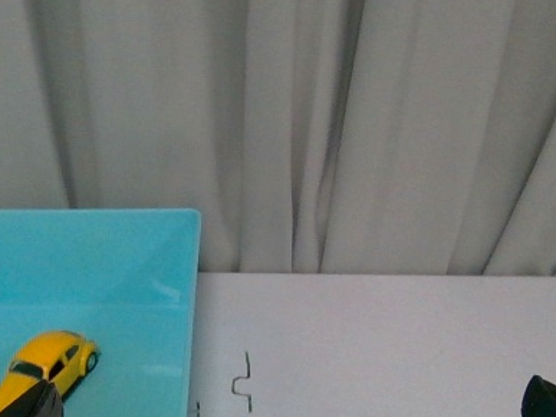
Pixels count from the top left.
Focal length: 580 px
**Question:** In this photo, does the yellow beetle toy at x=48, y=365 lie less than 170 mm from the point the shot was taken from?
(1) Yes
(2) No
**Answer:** (2)

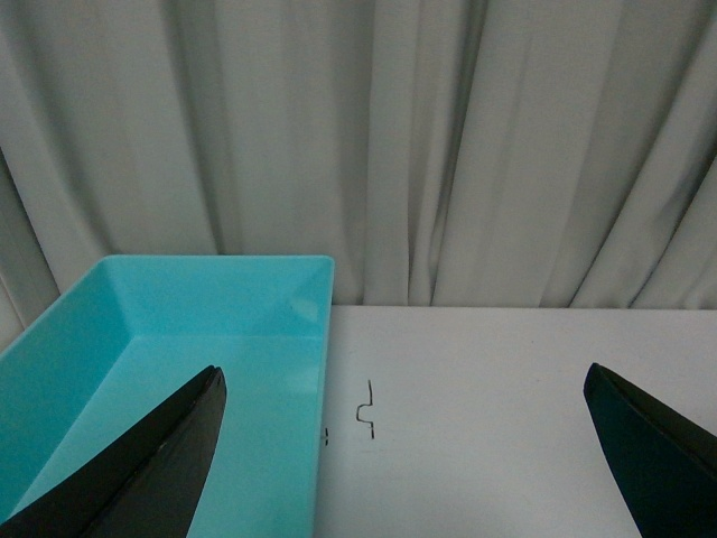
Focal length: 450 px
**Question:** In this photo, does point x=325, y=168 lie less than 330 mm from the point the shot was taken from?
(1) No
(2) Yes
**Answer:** (1)

